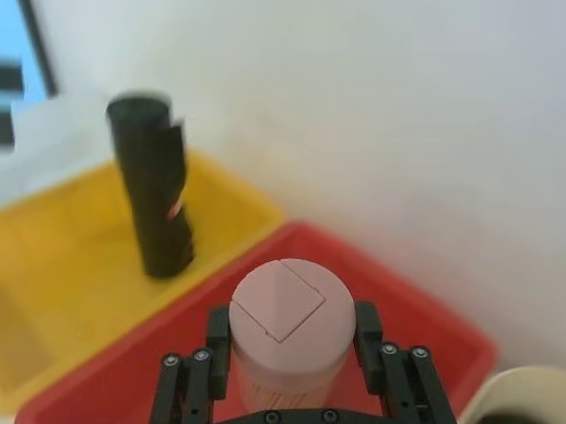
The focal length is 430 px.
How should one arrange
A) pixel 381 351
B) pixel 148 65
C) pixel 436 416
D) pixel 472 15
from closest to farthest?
pixel 436 416
pixel 381 351
pixel 472 15
pixel 148 65

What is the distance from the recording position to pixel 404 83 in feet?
1.076

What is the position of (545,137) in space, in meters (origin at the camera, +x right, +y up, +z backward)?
(0.164, 0.047, -0.271)

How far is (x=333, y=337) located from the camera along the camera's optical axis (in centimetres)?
15.4

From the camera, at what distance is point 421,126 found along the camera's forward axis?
1.094 ft

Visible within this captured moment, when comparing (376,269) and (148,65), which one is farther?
(148,65)

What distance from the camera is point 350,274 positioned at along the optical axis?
0.339m

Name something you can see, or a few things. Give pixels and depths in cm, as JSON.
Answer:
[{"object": "pink cylindrical container", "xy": [289, 327], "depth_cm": 15.5}]

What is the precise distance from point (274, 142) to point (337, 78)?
0.102m

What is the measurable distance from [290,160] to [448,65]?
0.180m

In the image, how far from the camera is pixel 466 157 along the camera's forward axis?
319mm

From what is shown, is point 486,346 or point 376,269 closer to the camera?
point 486,346

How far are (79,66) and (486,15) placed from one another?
1.970 feet

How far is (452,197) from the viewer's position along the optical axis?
0.338 m

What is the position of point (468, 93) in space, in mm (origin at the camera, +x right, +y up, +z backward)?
(127, 81, -297)

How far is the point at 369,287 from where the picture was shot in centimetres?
32.7

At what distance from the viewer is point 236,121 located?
0.466m

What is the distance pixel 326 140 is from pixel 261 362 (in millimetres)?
279
